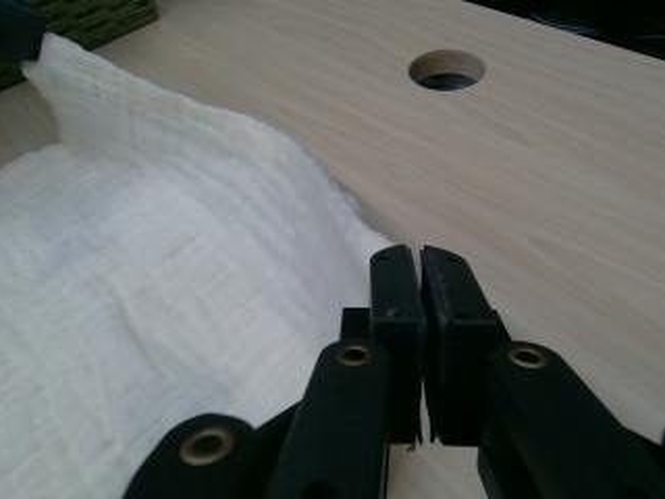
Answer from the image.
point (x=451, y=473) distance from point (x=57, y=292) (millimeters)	195
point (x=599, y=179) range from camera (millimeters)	213
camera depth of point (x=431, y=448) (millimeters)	154
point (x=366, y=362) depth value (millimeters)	68
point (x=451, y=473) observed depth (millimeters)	148
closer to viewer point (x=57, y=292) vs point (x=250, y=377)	point (x=250, y=377)
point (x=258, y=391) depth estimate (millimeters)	178
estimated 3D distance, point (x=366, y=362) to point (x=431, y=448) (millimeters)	104
